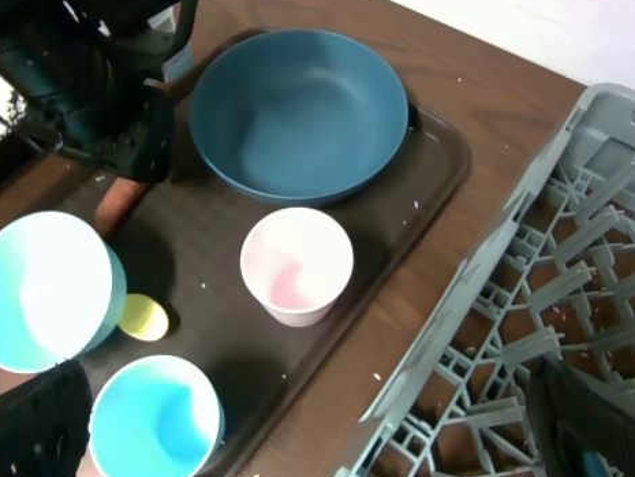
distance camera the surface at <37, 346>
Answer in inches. 13.2 in
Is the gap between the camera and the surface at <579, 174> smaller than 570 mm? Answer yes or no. Yes
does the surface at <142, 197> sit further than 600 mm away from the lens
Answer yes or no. No
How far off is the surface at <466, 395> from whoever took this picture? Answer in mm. 331 mm
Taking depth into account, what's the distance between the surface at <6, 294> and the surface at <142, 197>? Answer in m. 0.139 m
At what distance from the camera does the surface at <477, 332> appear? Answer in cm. 36.4 cm
